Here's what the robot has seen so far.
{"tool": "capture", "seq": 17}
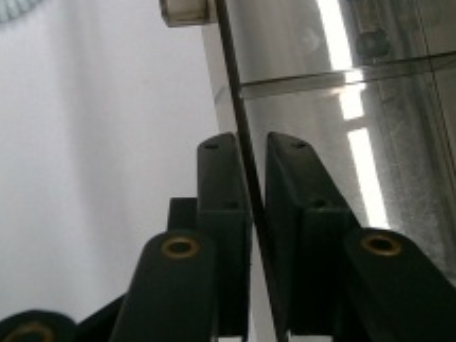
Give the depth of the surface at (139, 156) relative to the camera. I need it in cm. Estimated at 19.6 cm.
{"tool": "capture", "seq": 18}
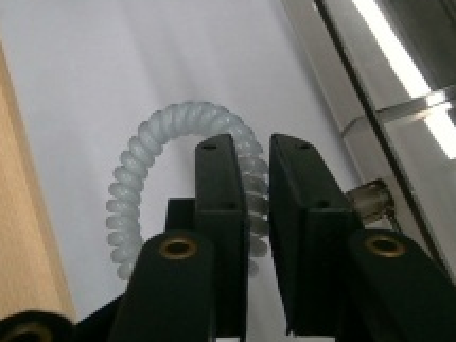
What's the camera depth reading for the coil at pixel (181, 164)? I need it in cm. Somewhere near 21.3 cm.
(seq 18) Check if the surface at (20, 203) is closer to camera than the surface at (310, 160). No
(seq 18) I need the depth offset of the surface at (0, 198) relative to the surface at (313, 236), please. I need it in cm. The gap is 14.7 cm.
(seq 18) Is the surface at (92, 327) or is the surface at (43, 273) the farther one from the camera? That would be the surface at (43, 273).
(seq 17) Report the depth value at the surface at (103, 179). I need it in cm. The camera is 19.4 cm from the surface at (103, 179).
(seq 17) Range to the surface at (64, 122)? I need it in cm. Its depth is about 19.3 cm.
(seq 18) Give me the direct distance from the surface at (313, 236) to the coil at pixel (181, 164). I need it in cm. Around 14.1 cm.
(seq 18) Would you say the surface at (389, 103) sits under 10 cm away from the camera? No
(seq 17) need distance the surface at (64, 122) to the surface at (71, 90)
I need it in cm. Somewhere around 1.4 cm.
